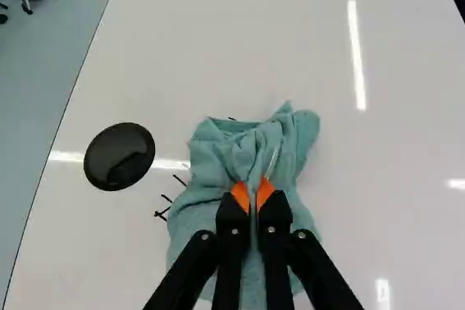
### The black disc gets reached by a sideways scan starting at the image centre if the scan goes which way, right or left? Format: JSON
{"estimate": "left"}

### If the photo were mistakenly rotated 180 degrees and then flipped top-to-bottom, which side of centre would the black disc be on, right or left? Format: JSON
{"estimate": "right"}

